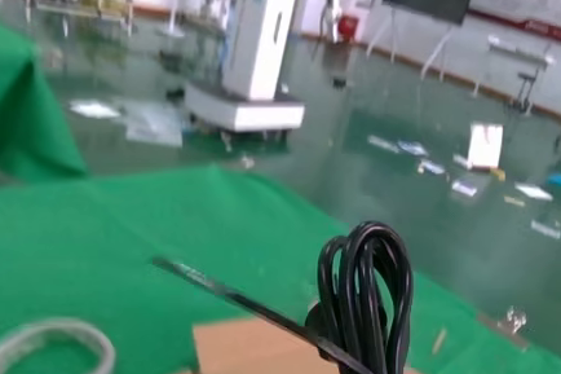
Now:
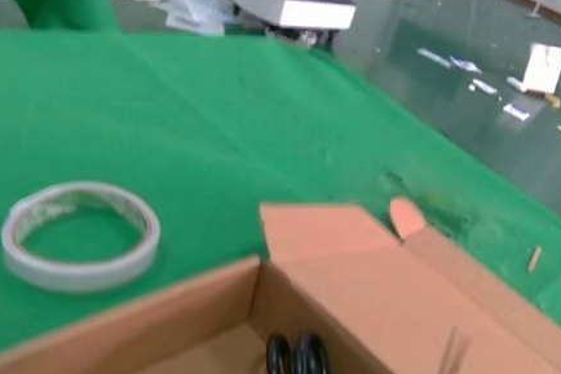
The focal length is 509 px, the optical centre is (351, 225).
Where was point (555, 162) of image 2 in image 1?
[504, 232]
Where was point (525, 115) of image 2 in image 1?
[473, 191]
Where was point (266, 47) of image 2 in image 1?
[209, 174]
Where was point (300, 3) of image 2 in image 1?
[252, 108]
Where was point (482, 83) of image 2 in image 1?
[430, 164]
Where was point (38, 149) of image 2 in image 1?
[13, 295]
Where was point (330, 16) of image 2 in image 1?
[281, 117]
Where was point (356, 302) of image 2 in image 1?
out of view
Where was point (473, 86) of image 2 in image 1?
[422, 168]
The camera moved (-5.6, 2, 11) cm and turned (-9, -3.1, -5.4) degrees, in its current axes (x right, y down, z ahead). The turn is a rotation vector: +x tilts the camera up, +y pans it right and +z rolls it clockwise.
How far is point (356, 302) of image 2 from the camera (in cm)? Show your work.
Match in image 1: out of view, so can't triangulate
Depth by eye ≈ 30.9 cm
